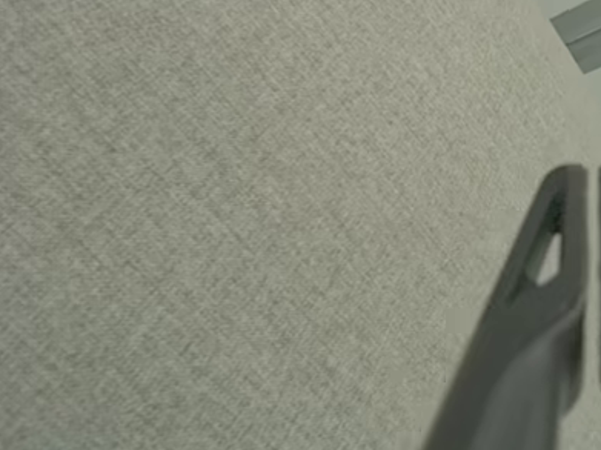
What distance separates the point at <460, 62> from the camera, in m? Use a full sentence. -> From the lens, the point at <460, 62> is about 0.306 m away.
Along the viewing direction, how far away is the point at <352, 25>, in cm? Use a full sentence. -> The estimated depth of the point at <352, 25> from the camera is 26.6 cm.
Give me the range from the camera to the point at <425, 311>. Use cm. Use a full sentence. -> The point at <425, 311> is at a depth of 24.4 cm.
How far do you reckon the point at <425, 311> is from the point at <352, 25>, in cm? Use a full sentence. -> The actual distance between the point at <425, 311> and the point at <352, 25> is close to 10.2 cm.
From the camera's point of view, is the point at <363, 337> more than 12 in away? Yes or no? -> No.
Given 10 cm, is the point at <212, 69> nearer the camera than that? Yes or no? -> No.
